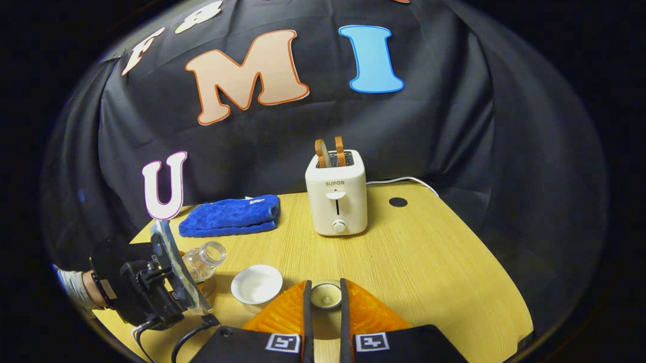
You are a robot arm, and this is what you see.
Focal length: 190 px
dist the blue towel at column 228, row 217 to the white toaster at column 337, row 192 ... 14.0 inches
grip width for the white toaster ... 4.6 inches
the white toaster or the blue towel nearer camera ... the white toaster
